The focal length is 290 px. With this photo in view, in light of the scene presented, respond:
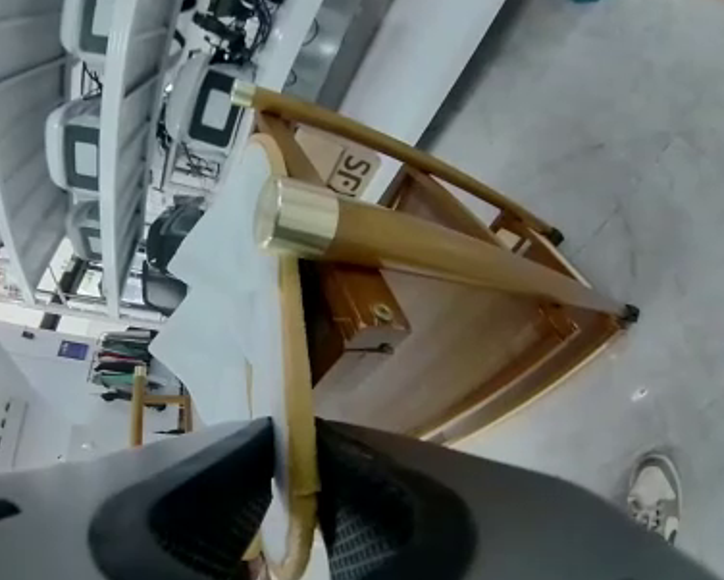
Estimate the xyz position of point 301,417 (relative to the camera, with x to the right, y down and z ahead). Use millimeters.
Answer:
(-19, 44, 94)

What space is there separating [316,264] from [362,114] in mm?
1213

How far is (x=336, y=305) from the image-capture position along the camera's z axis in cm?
9.8

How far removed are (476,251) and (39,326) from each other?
589.3 centimetres

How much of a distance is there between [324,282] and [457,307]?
0.820ft

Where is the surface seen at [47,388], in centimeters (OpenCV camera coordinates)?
(-424.5, 147.1, 247.6)

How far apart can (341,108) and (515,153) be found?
0.83 meters

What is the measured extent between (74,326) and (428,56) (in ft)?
18.64

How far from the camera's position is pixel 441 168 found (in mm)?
379

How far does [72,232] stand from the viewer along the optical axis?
852 millimetres

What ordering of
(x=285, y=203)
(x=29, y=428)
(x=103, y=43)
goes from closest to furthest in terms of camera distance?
(x=285, y=203) → (x=103, y=43) → (x=29, y=428)

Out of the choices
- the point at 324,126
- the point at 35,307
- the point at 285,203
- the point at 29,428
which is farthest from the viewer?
the point at 29,428

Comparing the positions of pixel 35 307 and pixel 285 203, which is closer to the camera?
pixel 285 203

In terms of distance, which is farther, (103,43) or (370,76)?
(370,76)

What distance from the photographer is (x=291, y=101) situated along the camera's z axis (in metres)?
0.24

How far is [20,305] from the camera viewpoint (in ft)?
2.51

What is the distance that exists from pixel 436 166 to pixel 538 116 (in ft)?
1.99

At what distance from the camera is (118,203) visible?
2.675 ft

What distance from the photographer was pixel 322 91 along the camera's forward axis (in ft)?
3.96

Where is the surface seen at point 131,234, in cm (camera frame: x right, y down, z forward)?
(-112.4, -28.1, 114.3)

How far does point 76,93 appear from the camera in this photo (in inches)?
28.67

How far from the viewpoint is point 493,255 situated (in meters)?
0.15

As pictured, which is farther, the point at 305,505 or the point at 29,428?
the point at 29,428
